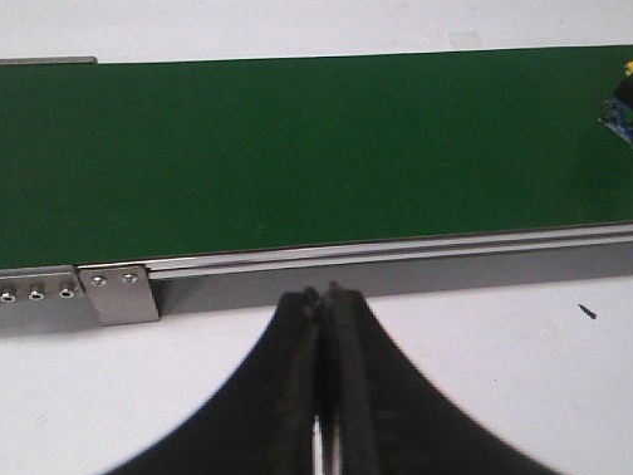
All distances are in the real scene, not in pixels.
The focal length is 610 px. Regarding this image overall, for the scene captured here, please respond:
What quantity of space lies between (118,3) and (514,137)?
0.356 m

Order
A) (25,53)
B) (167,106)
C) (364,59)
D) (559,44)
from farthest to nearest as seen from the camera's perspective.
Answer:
1. (559,44)
2. (25,53)
3. (364,59)
4. (167,106)

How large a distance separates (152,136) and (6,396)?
6.53 inches

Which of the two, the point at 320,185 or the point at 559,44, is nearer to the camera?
the point at 320,185

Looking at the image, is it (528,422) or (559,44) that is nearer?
(528,422)

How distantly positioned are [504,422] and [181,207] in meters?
0.222

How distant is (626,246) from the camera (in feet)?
1.431

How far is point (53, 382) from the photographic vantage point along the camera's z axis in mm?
359

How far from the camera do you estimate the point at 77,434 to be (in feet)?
1.136

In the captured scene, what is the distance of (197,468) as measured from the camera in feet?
0.212

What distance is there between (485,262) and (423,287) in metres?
0.049

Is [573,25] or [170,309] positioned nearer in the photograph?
[170,309]

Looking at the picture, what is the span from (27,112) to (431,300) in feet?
0.908

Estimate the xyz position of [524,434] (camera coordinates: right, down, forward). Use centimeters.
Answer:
(11.9, 11.2, 36.4)

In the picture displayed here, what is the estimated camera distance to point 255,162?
1.193 feet

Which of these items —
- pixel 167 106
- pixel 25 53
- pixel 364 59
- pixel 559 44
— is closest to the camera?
pixel 167 106

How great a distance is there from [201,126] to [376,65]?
0.128 metres

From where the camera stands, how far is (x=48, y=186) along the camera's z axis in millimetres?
344

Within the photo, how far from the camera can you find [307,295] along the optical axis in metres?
0.116

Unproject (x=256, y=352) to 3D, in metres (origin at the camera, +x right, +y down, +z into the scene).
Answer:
(-0.009, 0.017, 0.093)

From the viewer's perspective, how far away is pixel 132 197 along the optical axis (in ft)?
1.130

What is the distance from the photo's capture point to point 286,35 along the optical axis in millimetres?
521

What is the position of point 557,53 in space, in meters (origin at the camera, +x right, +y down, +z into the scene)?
(0.171, -0.131, 0.432)
